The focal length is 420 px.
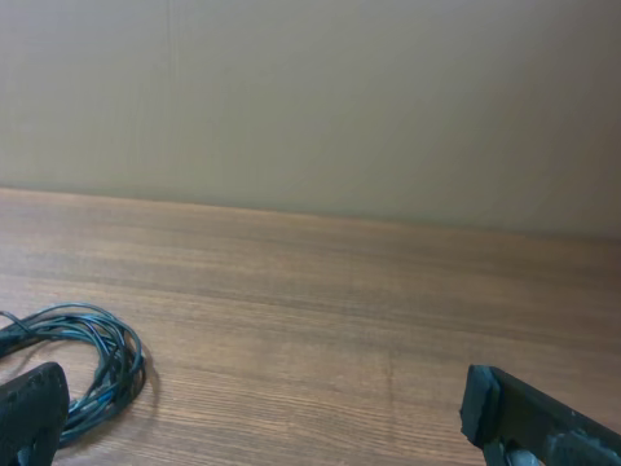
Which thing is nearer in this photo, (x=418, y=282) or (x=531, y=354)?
(x=531, y=354)

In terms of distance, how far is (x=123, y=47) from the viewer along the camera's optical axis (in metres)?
0.547

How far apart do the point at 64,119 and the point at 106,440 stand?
502 millimetres

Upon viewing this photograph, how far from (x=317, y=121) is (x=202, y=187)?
20.0cm

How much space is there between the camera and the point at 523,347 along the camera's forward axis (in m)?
0.403

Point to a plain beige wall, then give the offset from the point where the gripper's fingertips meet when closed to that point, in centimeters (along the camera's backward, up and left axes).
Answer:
(277,104), offset (-48.0, 21.2, 3.7)

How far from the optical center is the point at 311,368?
353 millimetres

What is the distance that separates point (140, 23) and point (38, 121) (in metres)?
0.223

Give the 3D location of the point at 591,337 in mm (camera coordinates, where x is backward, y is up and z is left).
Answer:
(-427, -101, -270)

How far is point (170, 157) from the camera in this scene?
61.3cm

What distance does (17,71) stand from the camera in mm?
564

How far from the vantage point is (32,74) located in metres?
0.565

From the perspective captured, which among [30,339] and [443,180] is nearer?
[30,339]

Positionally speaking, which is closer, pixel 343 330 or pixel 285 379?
pixel 285 379

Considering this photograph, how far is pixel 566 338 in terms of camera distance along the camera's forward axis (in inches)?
16.59

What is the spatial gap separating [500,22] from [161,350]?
0.534 meters

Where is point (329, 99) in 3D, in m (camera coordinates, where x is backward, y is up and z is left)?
(-0.571, 0.181, -0.024)

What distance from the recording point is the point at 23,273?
43.3cm
